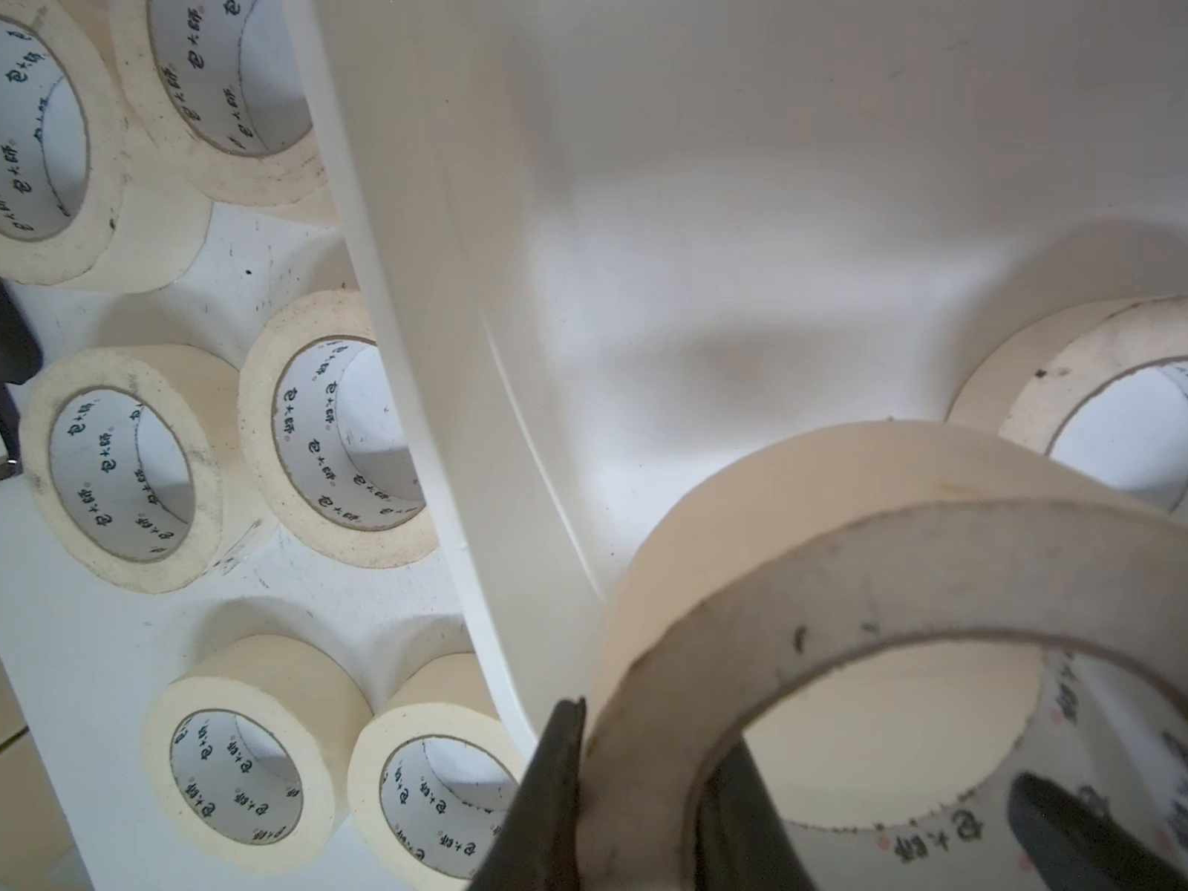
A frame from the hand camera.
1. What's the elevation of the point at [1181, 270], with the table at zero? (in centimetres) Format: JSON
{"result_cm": 0}
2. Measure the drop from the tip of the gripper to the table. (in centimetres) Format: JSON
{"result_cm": 14}
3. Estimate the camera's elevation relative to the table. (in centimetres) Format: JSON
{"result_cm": 22}
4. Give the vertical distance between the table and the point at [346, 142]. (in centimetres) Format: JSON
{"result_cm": 9}
